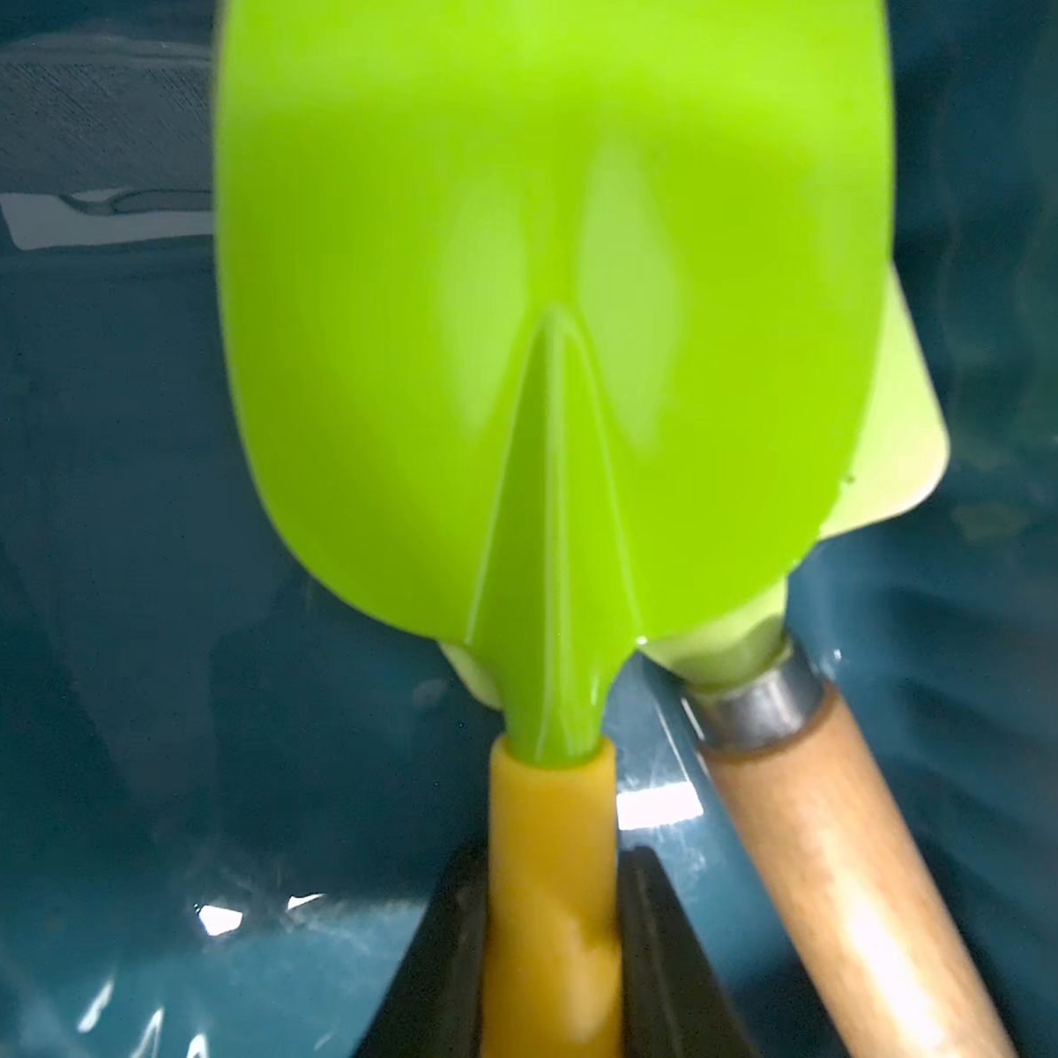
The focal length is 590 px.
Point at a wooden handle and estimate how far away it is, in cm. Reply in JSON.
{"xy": [809, 799], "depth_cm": 8.0}
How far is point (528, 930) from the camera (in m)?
0.067
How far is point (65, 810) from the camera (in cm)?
7.4
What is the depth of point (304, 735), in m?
0.080
